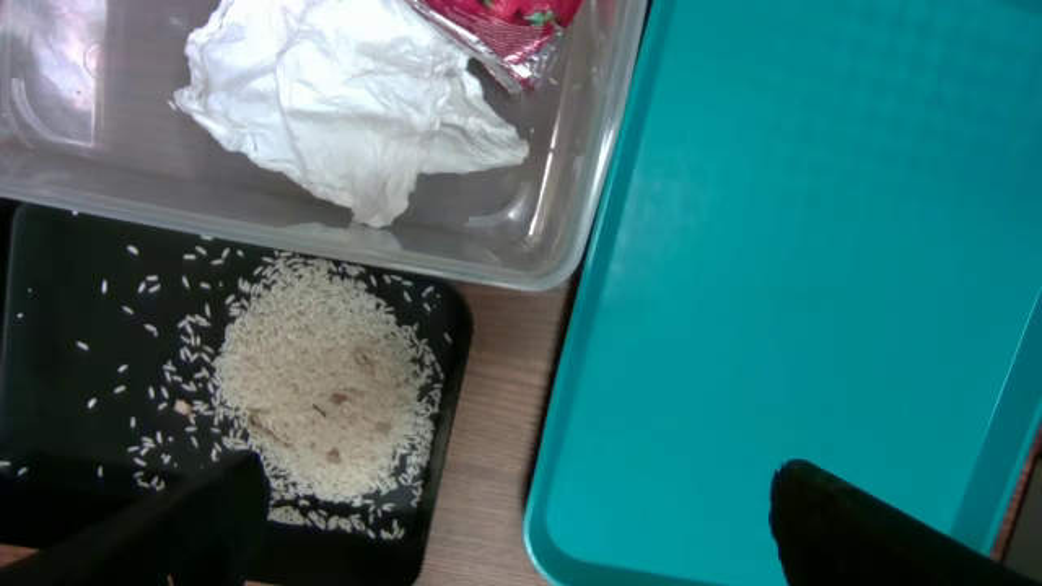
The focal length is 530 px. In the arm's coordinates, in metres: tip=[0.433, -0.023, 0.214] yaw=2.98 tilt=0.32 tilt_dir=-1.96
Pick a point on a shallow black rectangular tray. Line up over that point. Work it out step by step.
Shallow black rectangular tray: pixel (62, 440)
Where the gripper would land: (494, 300)
Error right in the picture ≈ -0.254 m
Error up in the picture ≈ -0.083 m
Picture right, in the arm's axes = (cos(yaw), sin(yaw)) = (cos(2.98), sin(2.98)) = (-0.987, 0.161)
Picture up, in the arm's axes = (-sin(yaw), cos(yaw)) = (-0.161, -0.987)
Move = error right * picture right + error up * picture up = -0.254 * (-0.987, 0.161) + (-0.083) * (-0.161, -0.987) = (0.264, 0.041) m
Goal = tip + move = (0.433, -0.023) + (0.264, 0.041) = (0.697, 0.018) m
Distance to move = sqrt(0.264^2 + 0.041^2) = 0.267 m
Lined up already (within 0.02 m)? 0.267 >= 0.02, so no
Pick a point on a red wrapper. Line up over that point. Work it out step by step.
Red wrapper: pixel (508, 31)
Where the gripper would land: (494, 300)
Error right in the picture ≈ 0.007 m
Error up in the picture ≈ 0.138 m
Picture right, in the arm's axes = (cos(yaw), sin(yaw)) = (cos(2.98), sin(2.98)) = (-0.987, 0.161)
Picture up, in the arm's axes = (-sin(yaw), cos(yaw)) = (-0.161, -0.987)
Move = error right * picture right + error up * picture up = 0.007 * (-0.987, 0.161) + 0.138 * (-0.161, -0.987) = (-0.029, -0.135) m
Goal = tip + move = (0.433, -0.023) + (-0.029, -0.135) = (0.404, -0.158) m
Distance to move = sqrt((-0.029)^2 + (-0.135)^2) = 0.138 m
Lined up already (within 0.02 m)? 0.138 >= 0.02, so no
